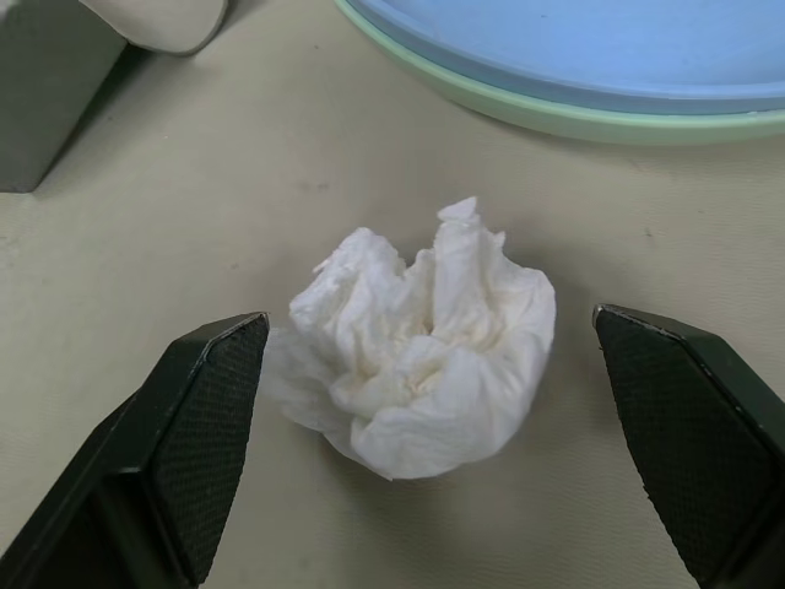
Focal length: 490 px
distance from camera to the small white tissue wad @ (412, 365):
8.2 centimetres
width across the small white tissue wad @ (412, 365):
4.9 centimetres
